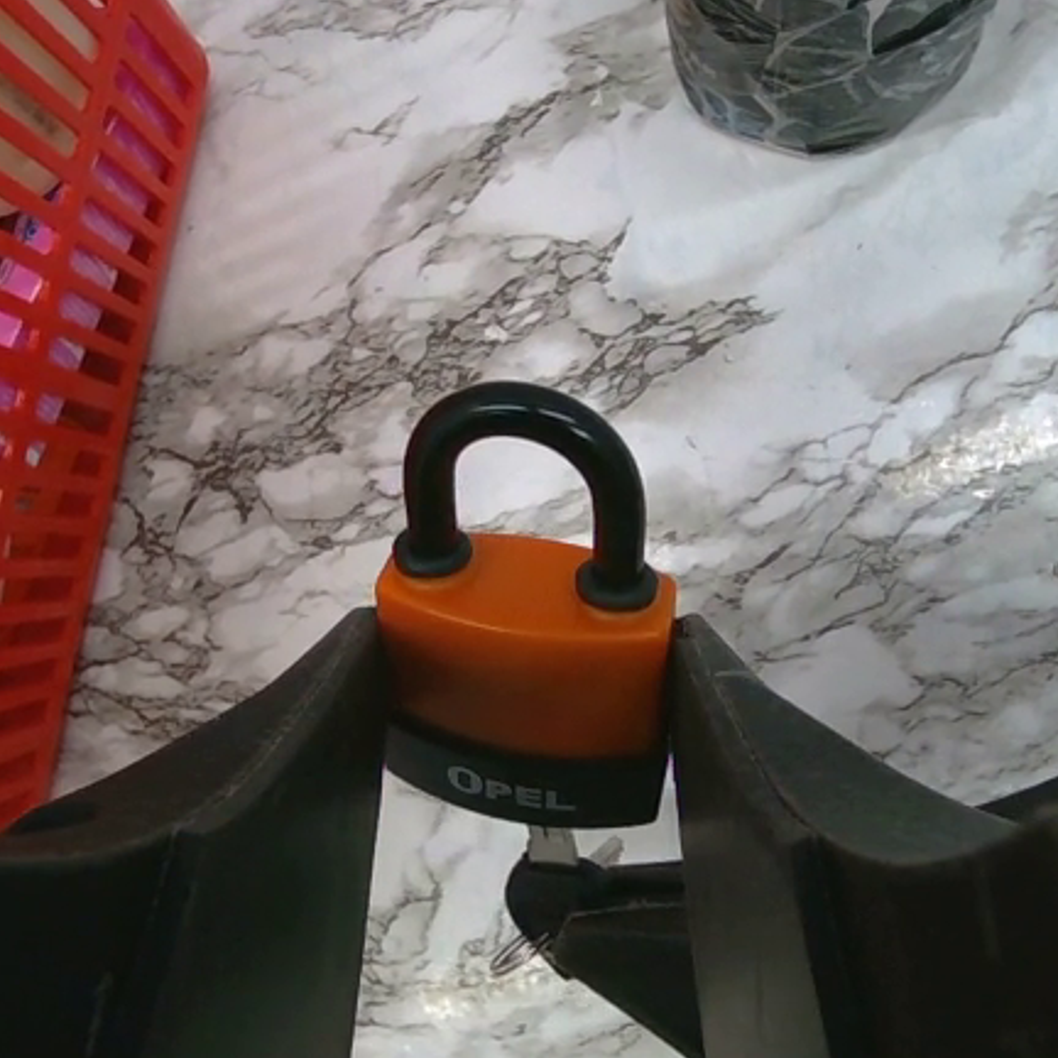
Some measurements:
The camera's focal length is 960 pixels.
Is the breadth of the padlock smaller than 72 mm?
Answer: Yes
